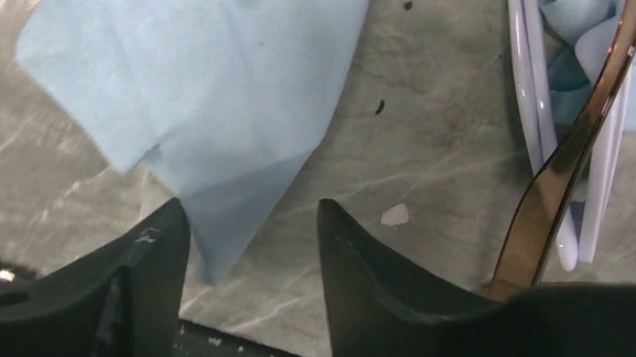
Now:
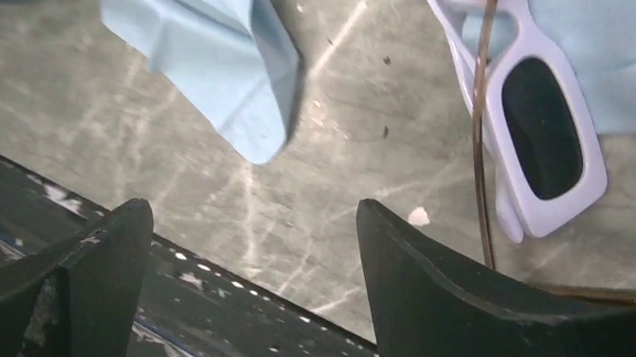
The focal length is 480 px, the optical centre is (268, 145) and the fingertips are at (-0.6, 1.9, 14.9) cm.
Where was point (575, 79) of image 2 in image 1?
[633, 69]
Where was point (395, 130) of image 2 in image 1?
[393, 106]
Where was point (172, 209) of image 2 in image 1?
out of view
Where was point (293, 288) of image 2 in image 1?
[202, 305]
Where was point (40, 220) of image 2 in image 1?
out of view
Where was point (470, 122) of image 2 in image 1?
[493, 102]
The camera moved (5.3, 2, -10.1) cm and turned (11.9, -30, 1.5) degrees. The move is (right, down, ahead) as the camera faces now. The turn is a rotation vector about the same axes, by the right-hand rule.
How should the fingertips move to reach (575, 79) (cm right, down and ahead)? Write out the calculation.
Match in image 1: (633, 69)
Lens distortion: small
With the camera's turn undone = (633, 69) rotated by (-11.9, 30, -1.5) degrees = (1378, 122)
Shift in x = 1378 - 575 = 803 px
Pixels from centre = 1378 - 268 = 1110 px
Depth = (focal length * move right - pixels from centre * move ahead) / shift = (480 * 5.3 - 1110 * (-10.1)) / 803 = (2544 - (-11211)) / 803 = 13755 / 803 = 17.1 cm
Right of the camera: about 11.1 cm
Down from the camera: about -2.4 cm
From the fingertips = (right, down, depth) - fingertips = (11.1, -2.4, 17.1) - (-0.6, 1.9, 14.9) = (11.7, -4.3, 2.2) cm
Would the fingertips close on that exact spot? no
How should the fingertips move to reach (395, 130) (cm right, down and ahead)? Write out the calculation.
Match in image 1: (393, 106)
Lens distortion: small
With the camera's turn undone = (393, 106) rotated by (-11.9, 30, -1.5) degrees = (744, 204)
Shift in x = 744 - 395 = 349 px
Pixels from centre = 744 - 268 = 476 px
Depth = (focal length * move right - pixels from centre * move ahead) / shift = (480 * 5.3 - 476 * (-10.1)) / 349 = (2544 - (-4807.6)) / 349 = 7351.6 / 349 = 21.1 cm
Right of the camera = (x - centre x) * depth / focal length = (395 - 268) * 21.1 / 480 = 5.6 cm
Down from the camera = (y - centre y) * depth / focal length = (130 - 145) * 21.1 / 480 = -0.7 cm
From the fingertips = (right, down, depth) - fingertips = (5.6, -0.7, 21.1) - (-0.6, 1.9, 14.9) = (6.2, -2.6, 6.2) cm
Would the fingertips close on that exact spot? no
